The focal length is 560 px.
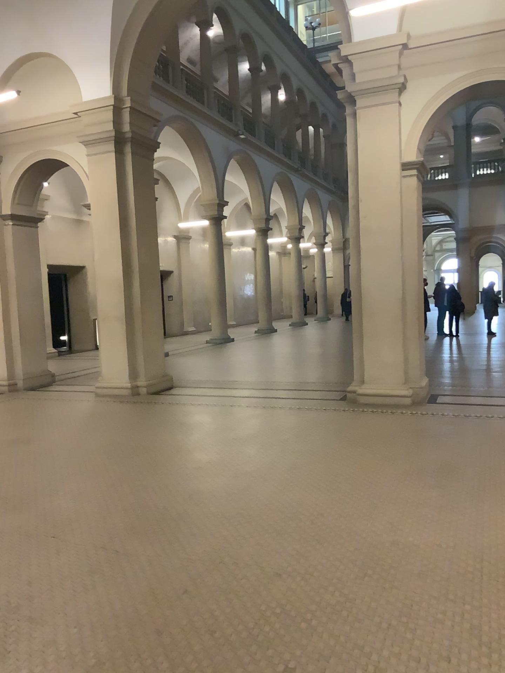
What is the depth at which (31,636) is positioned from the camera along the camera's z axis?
2.60 m

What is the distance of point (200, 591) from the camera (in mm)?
2926

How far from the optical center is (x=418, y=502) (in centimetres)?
400

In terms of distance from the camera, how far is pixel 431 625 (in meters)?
2.57

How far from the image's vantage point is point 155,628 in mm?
2625

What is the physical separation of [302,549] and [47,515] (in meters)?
1.91

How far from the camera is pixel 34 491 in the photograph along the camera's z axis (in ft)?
14.8

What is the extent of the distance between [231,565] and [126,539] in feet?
2.64

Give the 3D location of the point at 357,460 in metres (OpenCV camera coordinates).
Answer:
(0.95, 1.17, 4.98)

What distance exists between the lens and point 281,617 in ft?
8.75

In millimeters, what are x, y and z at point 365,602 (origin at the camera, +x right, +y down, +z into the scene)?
(567, 1356, 2773)

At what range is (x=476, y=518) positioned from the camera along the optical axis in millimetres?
3689

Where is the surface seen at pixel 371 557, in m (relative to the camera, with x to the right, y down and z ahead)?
(0.69, 1.32, 3.23)

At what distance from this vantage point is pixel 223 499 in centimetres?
420
